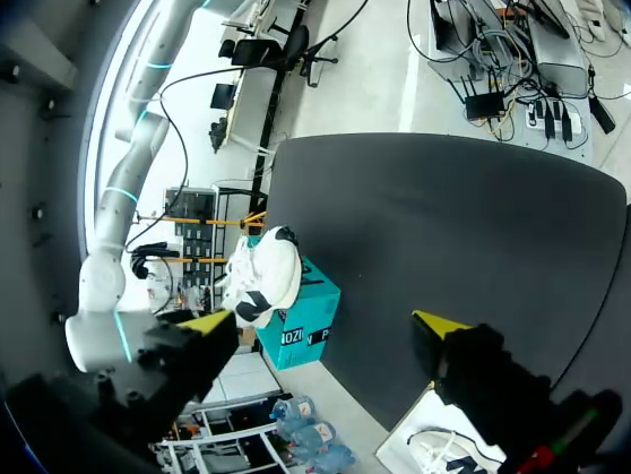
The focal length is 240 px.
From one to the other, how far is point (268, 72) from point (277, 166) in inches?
110.14

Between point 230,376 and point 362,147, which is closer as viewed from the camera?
point 362,147

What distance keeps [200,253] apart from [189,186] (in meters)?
0.91

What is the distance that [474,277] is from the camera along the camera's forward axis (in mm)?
337

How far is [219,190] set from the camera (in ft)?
9.23

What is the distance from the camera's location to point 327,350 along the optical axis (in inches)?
27.02

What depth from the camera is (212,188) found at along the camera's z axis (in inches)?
111.37

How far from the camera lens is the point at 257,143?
3182mm

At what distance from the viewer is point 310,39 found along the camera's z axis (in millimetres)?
2324

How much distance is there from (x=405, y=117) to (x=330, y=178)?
1.00 metres

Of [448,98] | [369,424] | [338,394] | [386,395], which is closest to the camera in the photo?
[386,395]

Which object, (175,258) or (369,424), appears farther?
(175,258)

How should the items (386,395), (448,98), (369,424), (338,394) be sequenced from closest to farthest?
(386,395), (448,98), (369,424), (338,394)

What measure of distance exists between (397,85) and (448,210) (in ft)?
4.63

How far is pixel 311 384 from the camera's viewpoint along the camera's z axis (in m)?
2.17

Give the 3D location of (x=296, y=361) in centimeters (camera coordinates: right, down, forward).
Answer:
(-5.8, 38.1, 65.9)

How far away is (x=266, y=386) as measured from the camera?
106.34 inches

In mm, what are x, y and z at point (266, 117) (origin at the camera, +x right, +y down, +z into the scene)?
(-721, -1736, 3098)

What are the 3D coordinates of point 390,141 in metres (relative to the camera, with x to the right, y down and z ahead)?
(0.173, -0.219, 0.499)

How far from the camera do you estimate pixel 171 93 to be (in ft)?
7.21

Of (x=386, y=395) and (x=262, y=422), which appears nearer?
(x=386, y=395)

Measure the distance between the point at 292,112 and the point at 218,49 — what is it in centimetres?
143.9

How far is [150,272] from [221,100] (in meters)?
2.52
